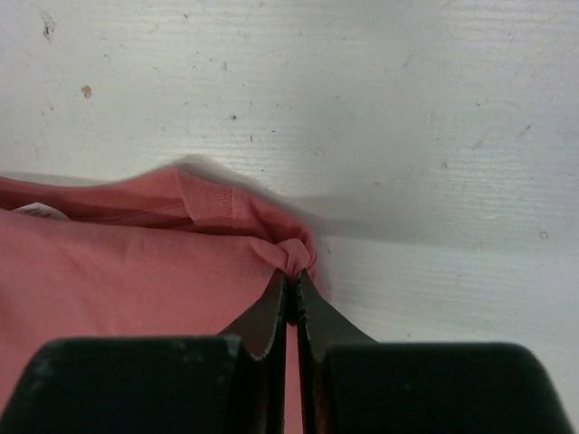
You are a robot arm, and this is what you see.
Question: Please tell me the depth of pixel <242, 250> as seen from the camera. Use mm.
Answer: Approximately 156 millimetres

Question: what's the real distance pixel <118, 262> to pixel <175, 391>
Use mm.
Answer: Approximately 162 millimetres

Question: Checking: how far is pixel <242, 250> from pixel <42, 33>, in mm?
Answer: Approximately 124 millimetres

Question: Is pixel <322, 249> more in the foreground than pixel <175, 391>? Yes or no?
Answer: No

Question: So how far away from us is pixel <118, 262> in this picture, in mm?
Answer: Approximately 173 millimetres

